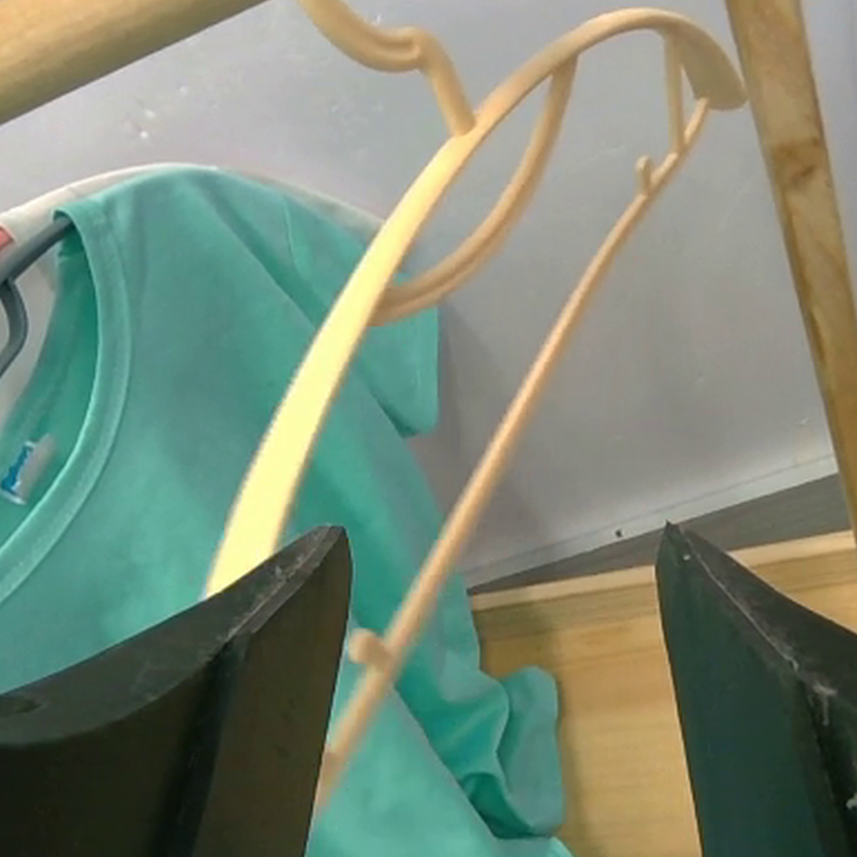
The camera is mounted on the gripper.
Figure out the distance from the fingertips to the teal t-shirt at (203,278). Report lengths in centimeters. 32.9
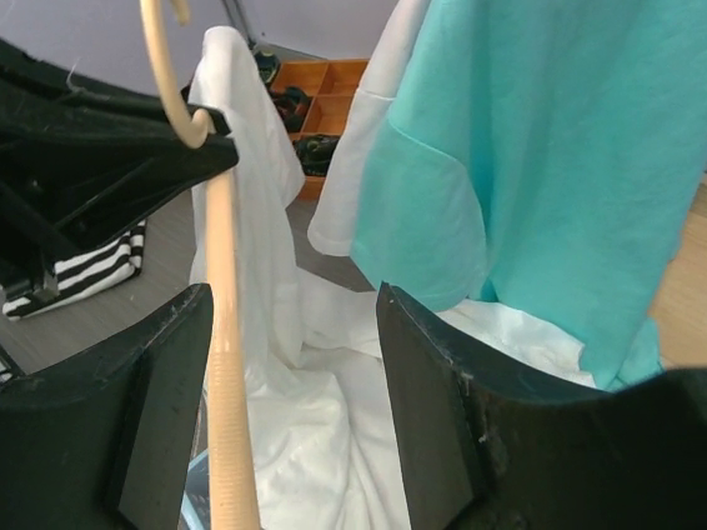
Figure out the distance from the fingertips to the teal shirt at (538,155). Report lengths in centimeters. 26.3
